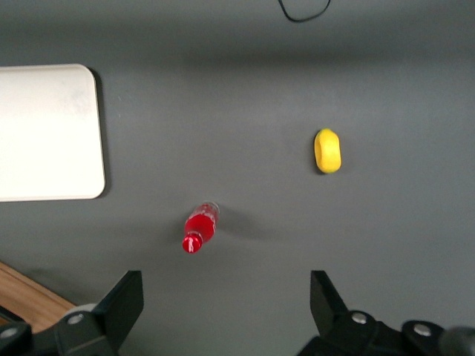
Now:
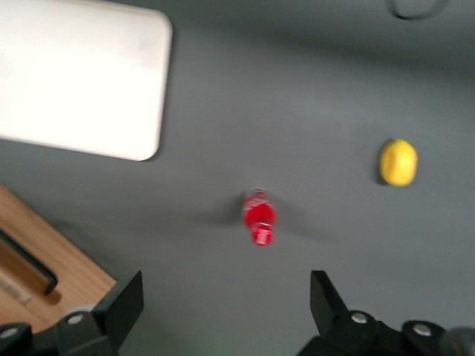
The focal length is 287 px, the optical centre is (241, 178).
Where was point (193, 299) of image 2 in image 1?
[170, 320]
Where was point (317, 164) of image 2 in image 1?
[254, 168]
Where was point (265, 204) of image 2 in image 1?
[201, 214]
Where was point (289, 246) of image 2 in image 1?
[248, 251]
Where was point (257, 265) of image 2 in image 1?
[223, 274]
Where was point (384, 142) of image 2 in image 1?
[312, 134]
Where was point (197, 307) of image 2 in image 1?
[175, 327]
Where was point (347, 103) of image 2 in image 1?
[268, 106]
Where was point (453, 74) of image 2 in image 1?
[358, 60]
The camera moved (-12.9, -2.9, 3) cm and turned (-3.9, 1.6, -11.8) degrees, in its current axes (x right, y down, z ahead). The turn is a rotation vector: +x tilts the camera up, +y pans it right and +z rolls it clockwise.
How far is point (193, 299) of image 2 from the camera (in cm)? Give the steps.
In image 1: (170, 320)
Lens distortion: small
Without the rotation = (170, 320) rotated by (3.9, -1.6, 11.8) degrees = (139, 280)
Parallax in x = 139 − 193 = -54 px
Pixels from centre = 139 − 241 = -102 px
Depth = (focal length × move right − pixels from centre × move ahead) / parallax = (287 × (-12.9) − (-102) × 3) / (-54) = (-3702.3 − (-306)) / (-54) = -3396.3 / (-54) = 62.9 cm
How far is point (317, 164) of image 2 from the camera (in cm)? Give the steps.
In image 1: (254, 168)
Lens distortion: small
Without the rotation = (254, 168) rotated by (3.9, -1.6, 11.8) degrees = (250, 151)
Parallax in x = 250 − 317 = -67 px
Pixels from centre = 250 − 241 = 9 px
Depth = (focal length × move right − pixels from centre × move ahead) / parallax = (287 × (-12.9) − 9 × 3) / (-67) = (-3702.3 − 27) / (-67) = -3729.3 / (-67) = 55.7 cm
